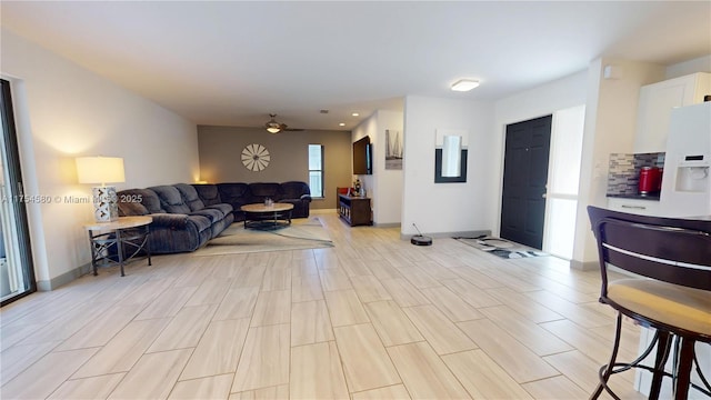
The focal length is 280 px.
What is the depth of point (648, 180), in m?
3.100
